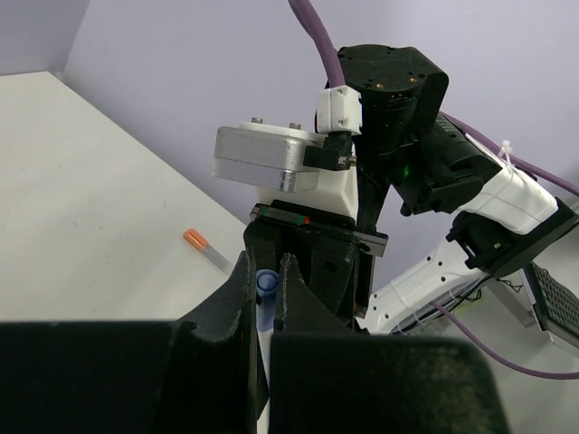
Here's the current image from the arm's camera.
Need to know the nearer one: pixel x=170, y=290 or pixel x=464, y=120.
pixel x=170, y=290
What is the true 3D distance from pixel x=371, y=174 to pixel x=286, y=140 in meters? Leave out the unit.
0.12
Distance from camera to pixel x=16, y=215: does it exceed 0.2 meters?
Yes
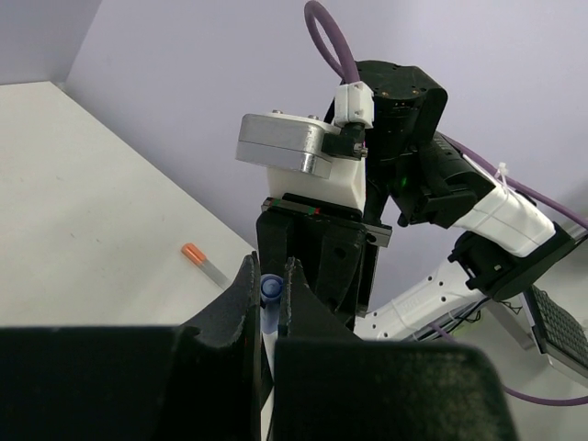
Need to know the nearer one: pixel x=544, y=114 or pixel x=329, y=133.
pixel x=329, y=133
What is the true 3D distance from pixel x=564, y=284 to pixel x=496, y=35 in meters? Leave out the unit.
0.61
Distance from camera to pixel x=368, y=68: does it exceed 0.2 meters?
Yes
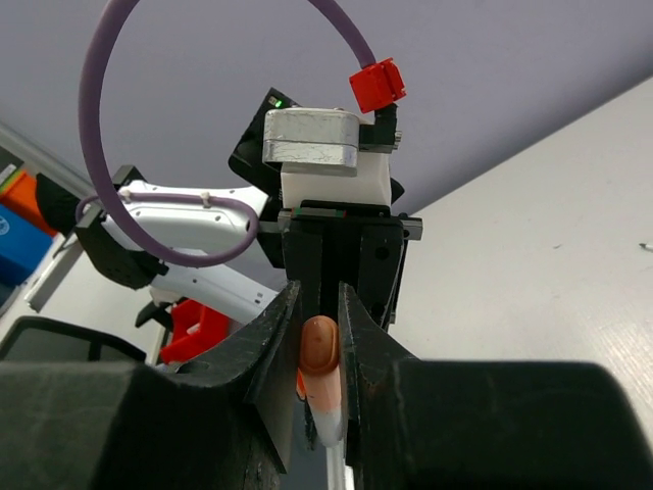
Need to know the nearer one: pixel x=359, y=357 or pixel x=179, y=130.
pixel x=359, y=357
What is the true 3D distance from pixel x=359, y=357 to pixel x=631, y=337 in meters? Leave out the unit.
0.49
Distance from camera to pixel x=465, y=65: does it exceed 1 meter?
No
